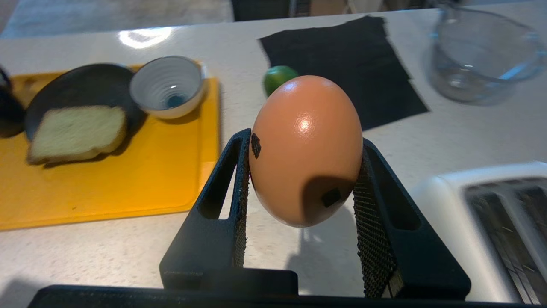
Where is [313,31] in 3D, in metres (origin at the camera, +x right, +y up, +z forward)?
(0.080, 0.262, 0.587)

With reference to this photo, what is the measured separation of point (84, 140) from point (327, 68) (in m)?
0.433

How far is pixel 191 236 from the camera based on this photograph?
7.0 cm

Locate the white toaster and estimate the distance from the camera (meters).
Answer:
(491, 214), 0.239 meters

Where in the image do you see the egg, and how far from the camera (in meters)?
[305, 150], 0.082 meters

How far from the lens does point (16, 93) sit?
1.624 feet

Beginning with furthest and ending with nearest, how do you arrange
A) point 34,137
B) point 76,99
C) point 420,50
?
point 420,50, point 76,99, point 34,137

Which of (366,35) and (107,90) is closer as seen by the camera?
(107,90)

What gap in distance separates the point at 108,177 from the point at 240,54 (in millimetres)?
329

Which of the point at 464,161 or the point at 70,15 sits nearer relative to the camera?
the point at 464,161

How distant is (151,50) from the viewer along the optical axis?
1.827ft

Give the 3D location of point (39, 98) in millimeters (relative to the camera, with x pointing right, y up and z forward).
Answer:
(-409, 98, 474)

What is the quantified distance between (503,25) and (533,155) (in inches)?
8.94

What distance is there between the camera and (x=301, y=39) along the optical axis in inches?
22.65

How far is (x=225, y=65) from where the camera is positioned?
540 mm

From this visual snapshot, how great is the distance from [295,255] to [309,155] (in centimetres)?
32.0

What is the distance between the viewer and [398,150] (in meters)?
0.449

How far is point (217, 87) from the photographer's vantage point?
481mm

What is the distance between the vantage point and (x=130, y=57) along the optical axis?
0.547 metres
